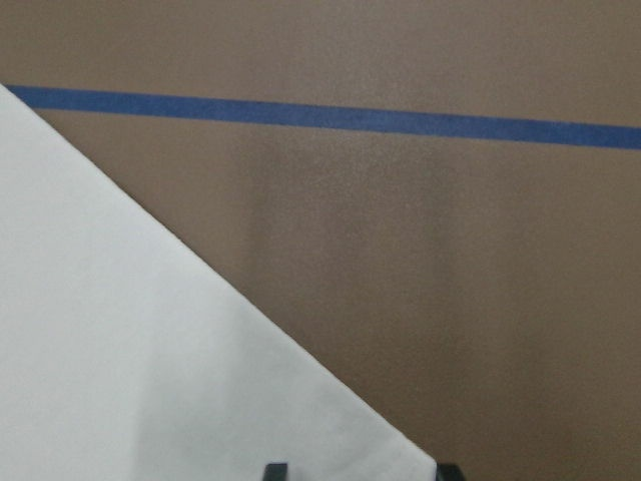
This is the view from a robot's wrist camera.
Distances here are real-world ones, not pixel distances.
distance from the spot at pixel (x=185, y=442) to the spot at pixel (x=104, y=185) is roughly 4 inches
The range from the camera to the spot at pixel (x=185, y=442) is 6 inches.
Measured in 3D, the distance from the spot at pixel (x=187, y=364) to the spot at pixel (x=471, y=118) is 6 inches.
Taking depth into account, the spot at pixel (x=386, y=353) and the spot at pixel (x=174, y=451) are 3 inches apart.
From the viewpoint of this photo, the spot at pixel (x=104, y=185) is 7 inches away.
